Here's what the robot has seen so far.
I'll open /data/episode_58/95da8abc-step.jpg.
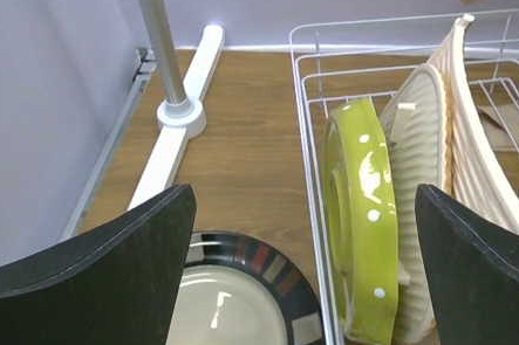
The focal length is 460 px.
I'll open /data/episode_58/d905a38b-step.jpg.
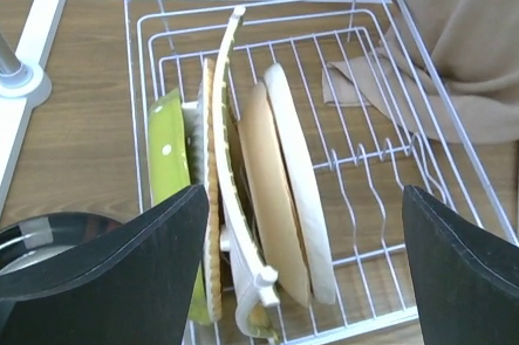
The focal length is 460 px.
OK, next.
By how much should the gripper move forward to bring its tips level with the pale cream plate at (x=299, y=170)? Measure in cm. 9.8
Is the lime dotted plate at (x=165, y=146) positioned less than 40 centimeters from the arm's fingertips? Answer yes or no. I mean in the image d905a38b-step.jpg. Yes.
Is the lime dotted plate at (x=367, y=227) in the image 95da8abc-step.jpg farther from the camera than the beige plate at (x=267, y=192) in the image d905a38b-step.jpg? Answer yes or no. No.
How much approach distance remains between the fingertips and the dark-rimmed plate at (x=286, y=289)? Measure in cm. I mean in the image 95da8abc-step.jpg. 8.3
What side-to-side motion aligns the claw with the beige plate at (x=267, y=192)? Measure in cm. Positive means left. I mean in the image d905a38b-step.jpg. 3.2
